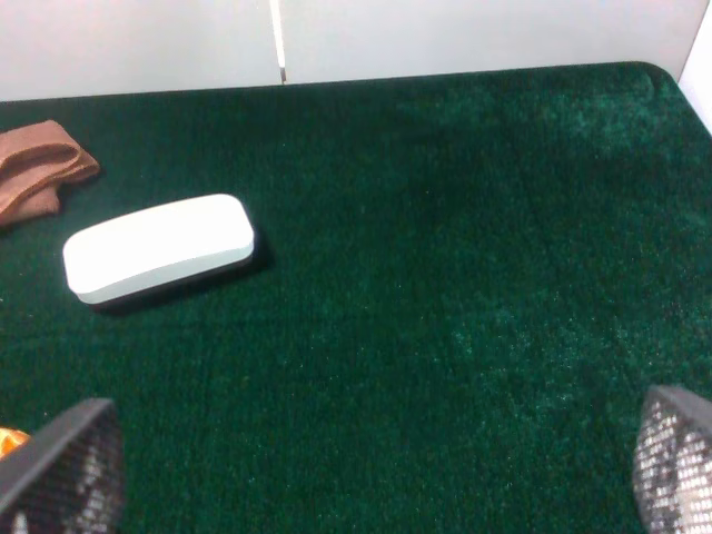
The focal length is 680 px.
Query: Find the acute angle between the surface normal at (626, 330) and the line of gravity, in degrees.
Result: 0
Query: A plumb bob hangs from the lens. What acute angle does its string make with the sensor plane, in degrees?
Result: 48
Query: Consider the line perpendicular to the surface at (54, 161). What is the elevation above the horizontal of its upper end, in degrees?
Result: 79
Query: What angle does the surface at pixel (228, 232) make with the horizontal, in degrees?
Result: 7
